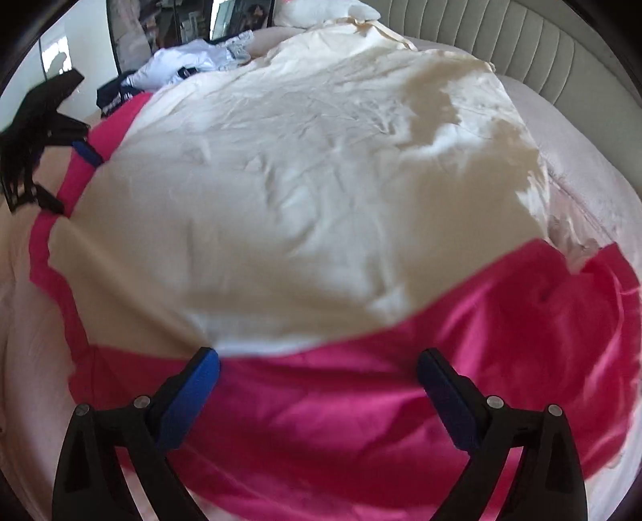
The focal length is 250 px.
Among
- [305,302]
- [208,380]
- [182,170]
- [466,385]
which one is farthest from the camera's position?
[182,170]

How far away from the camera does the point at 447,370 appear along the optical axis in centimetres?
9.3

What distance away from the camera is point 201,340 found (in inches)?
5.32

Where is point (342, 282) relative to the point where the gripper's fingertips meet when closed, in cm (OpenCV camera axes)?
(1.3, -3.1, 1.7)

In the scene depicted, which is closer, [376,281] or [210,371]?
[210,371]

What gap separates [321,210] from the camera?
0.545 ft

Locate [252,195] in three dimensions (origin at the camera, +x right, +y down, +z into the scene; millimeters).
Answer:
(-50, -59, 175)

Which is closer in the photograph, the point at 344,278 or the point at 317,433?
the point at 317,433

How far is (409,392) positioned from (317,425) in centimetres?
5.2

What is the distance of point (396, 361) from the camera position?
12.7cm

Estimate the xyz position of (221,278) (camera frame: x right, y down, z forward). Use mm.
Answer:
(-64, 3, 151)

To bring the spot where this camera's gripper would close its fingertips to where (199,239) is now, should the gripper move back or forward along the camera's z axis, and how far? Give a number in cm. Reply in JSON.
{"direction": "forward", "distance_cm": 3.3}

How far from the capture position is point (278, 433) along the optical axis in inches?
4.36

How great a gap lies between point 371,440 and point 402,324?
2.71 inches

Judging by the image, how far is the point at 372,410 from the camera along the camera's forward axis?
0.380 ft

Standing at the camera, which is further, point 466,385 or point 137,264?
point 137,264

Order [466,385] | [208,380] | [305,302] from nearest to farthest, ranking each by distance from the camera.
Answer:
[466,385], [208,380], [305,302]

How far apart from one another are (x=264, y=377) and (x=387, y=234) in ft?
0.382

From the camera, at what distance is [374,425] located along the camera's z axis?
0.114 meters

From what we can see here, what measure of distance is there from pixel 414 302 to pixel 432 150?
0.476 ft

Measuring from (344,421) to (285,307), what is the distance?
73 millimetres

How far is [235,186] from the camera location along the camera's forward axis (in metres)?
0.181

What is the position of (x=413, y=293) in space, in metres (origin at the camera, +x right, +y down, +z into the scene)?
(0.056, 0.012, 0.141)

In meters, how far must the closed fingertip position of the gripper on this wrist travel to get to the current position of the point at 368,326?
0.028

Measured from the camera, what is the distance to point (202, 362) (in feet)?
0.350

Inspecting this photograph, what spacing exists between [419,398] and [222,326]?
0.401ft

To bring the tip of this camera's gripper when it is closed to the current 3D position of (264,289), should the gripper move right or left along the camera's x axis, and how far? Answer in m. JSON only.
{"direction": "left", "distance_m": 0.034}
